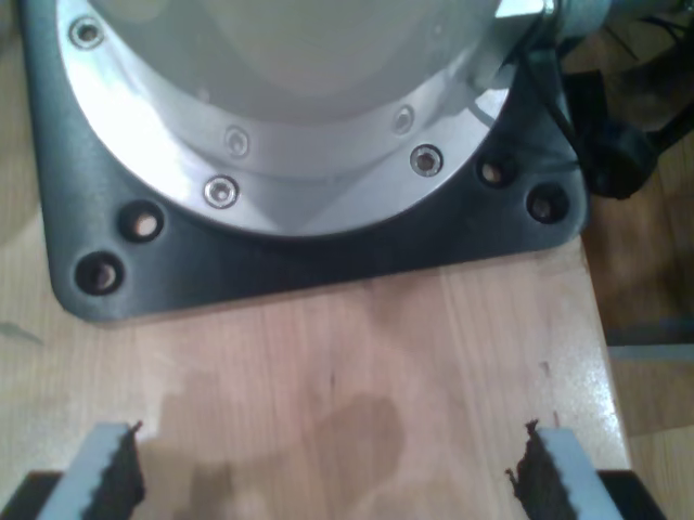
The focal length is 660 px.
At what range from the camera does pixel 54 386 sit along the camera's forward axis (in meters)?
0.177

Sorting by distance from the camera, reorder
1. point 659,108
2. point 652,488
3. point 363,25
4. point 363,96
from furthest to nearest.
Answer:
1. point 659,108
2. point 652,488
3. point 363,96
4. point 363,25

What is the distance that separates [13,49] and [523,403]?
6.86 inches

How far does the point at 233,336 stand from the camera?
18.2 centimetres

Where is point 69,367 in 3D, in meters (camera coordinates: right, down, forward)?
(-0.074, 0.027, 0.178)

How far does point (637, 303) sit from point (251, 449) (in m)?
0.894

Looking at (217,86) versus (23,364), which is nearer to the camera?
(217,86)

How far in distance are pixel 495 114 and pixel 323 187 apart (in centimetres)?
5.1

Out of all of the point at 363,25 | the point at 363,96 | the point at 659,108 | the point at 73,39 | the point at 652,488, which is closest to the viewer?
the point at 363,25

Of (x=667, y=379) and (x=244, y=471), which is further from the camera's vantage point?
(x=667, y=379)

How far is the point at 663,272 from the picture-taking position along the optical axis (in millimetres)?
963

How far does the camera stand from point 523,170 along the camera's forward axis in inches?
7.49

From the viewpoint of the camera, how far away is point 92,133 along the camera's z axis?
180 millimetres

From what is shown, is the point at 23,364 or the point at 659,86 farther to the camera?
the point at 659,86

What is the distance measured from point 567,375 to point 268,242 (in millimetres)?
93

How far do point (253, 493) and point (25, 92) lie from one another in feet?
0.417

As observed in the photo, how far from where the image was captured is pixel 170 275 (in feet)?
0.585

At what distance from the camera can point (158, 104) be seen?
15.9 centimetres

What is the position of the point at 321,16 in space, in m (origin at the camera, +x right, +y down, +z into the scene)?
(-0.004, -0.041, 0.109)

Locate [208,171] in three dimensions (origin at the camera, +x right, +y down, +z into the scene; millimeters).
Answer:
(-36, -24, 170)

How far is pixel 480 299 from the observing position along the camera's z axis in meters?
0.189

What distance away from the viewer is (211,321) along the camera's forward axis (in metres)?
0.182
